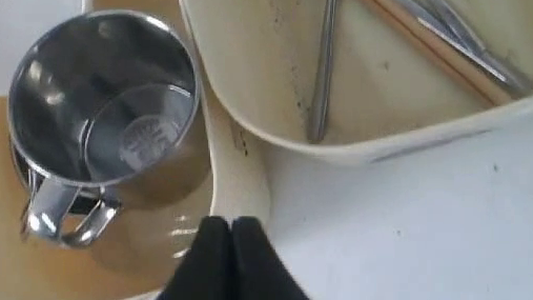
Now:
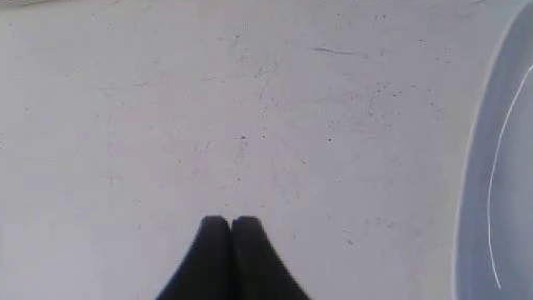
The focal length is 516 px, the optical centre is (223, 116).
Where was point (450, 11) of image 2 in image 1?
out of view
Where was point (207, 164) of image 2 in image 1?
out of view
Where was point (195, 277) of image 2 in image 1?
on the gripper
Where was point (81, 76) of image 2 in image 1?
out of view
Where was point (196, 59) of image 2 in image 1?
out of view
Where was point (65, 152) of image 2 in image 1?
out of view
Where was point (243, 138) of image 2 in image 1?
out of view
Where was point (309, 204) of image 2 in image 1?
out of view
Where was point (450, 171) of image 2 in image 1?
out of view
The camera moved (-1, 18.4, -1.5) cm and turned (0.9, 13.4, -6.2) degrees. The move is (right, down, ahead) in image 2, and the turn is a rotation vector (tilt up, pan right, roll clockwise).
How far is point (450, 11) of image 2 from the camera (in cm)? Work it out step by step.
Match in image 1: out of view, so can't triangulate
Depth by eye ≈ 33.8 cm
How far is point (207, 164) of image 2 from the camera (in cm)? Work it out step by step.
Match in image 1: out of view, so can't triangulate
Depth by eye ≈ 32.0 cm
